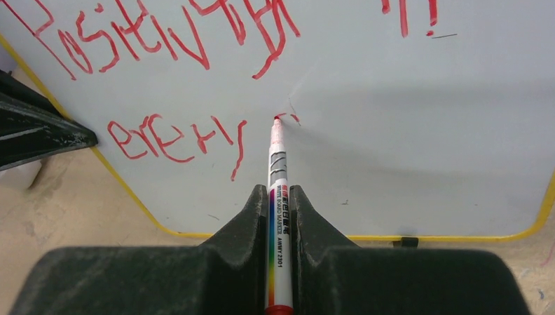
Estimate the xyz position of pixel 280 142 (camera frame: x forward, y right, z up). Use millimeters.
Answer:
(171, 2, 9)

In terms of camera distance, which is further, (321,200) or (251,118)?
(321,200)

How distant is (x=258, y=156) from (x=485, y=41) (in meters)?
0.15

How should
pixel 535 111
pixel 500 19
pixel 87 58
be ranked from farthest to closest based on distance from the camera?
pixel 87 58
pixel 535 111
pixel 500 19

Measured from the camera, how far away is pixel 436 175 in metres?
0.20

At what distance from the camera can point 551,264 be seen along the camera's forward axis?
23.6cm

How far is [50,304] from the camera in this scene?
0.105ft

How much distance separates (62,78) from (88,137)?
5.1cm

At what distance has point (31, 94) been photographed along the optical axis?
0.803ft

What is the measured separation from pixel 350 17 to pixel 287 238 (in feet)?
0.37

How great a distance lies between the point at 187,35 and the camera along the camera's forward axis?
0.584 feet

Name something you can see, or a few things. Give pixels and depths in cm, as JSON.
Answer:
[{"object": "marker", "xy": [280, 225], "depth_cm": 10.9}, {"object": "whiteboard", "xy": [415, 127], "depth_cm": 17.9}]

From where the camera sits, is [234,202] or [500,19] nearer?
[500,19]

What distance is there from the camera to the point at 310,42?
0.16m

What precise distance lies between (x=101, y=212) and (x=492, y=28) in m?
0.46

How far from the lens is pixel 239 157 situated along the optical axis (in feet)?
0.77

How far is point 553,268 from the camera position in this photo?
23.5 cm

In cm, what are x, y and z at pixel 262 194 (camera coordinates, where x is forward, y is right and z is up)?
(12.8, -0.6, -1.6)
